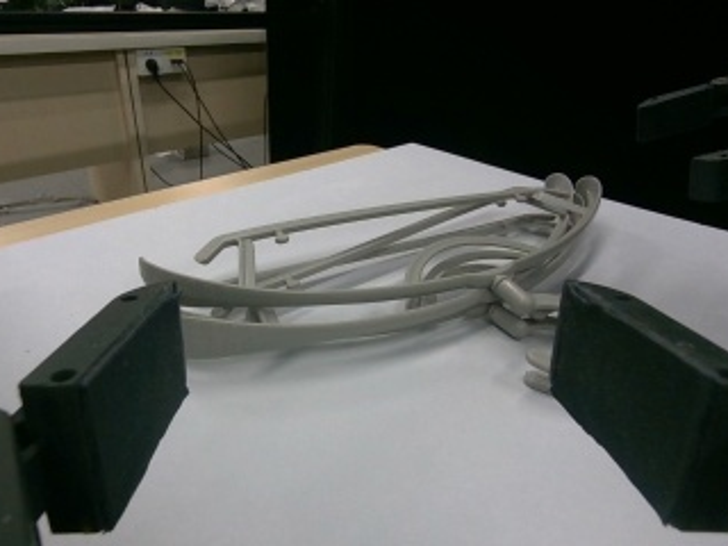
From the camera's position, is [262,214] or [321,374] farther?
[262,214]

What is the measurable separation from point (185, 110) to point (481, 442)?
1716 millimetres

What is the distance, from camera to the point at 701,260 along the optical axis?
1.432 ft

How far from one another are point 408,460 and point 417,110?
48.18 inches

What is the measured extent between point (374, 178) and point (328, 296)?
1.066 feet

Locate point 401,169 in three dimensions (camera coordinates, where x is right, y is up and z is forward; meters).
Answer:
(0.045, 0.128, 0.616)

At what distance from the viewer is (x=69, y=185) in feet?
7.355

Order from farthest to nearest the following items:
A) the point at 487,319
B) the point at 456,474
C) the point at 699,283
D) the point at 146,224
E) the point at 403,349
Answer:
the point at 146,224
the point at 699,283
the point at 487,319
the point at 403,349
the point at 456,474

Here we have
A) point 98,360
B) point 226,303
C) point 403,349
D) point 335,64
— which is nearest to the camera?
point 98,360

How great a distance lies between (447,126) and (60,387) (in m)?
1.309

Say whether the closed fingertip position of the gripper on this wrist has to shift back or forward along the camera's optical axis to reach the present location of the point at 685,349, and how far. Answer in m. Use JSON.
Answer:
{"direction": "back", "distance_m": 0.039}

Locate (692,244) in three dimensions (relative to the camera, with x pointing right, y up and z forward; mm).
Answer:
(295, 26, 462)

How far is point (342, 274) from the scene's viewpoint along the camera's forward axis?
15.45 inches

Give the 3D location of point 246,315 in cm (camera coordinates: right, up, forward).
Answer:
(-7.3, -2.6, 30.2)

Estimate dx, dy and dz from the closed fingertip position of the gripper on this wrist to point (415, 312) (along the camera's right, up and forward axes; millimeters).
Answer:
(30, -18, 204)

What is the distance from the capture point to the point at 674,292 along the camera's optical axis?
0.389 metres

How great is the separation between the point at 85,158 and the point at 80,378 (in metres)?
1.742

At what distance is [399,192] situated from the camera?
1.804 feet

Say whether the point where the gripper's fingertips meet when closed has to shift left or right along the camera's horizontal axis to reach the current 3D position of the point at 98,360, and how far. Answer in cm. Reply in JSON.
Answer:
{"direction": "left", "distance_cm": 3.7}

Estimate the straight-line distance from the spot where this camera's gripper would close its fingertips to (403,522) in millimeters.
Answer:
142

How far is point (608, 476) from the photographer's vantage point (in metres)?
0.241

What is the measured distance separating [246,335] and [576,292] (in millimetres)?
222

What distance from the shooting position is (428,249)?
386 mm

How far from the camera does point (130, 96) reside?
1.541m

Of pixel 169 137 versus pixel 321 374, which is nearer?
pixel 321 374

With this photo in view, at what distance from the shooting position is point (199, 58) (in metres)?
1.647

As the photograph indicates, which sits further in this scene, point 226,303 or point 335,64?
point 335,64
